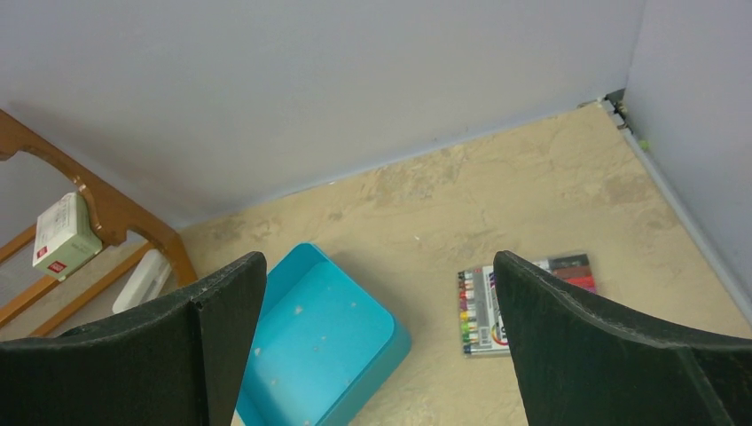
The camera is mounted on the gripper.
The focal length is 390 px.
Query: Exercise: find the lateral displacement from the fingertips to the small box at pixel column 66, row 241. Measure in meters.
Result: Left 0.35 m
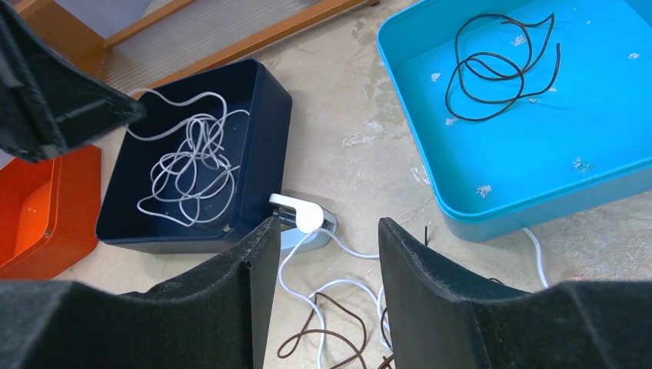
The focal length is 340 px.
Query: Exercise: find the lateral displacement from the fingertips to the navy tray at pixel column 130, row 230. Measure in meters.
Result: Left 0.22 m
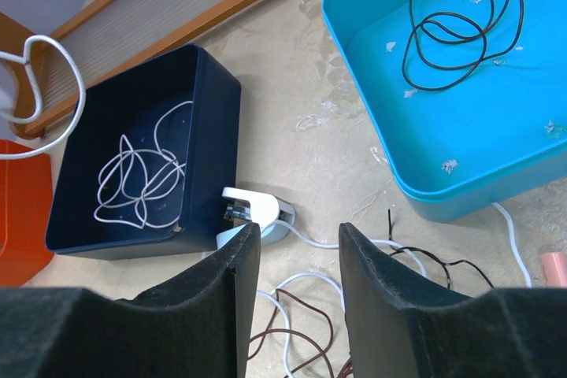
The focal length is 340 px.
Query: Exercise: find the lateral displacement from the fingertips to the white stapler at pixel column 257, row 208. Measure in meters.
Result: Left 0.03 m
